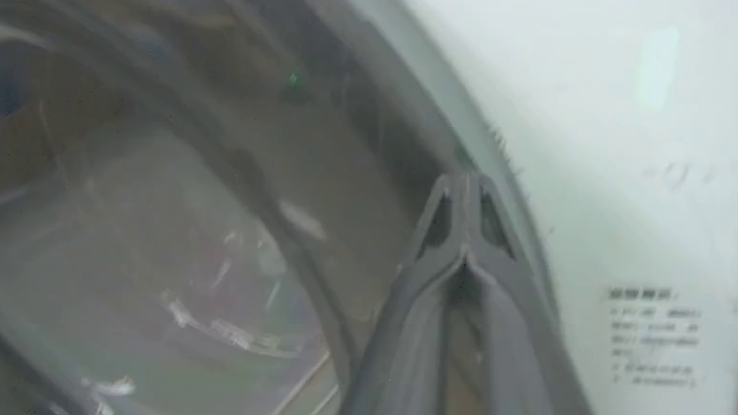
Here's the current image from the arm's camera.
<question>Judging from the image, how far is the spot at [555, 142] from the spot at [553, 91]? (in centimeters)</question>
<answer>1.5 centimeters.</answer>
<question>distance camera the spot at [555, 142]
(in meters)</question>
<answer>0.130 meters.</answer>
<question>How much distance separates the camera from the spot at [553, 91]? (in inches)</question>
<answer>4.9 inches.</answer>
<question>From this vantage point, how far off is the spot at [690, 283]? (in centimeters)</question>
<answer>13.0 centimeters.</answer>
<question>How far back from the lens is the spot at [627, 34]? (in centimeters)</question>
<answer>10.9 centimeters.</answer>
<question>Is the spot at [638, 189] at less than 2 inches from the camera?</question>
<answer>No.</answer>
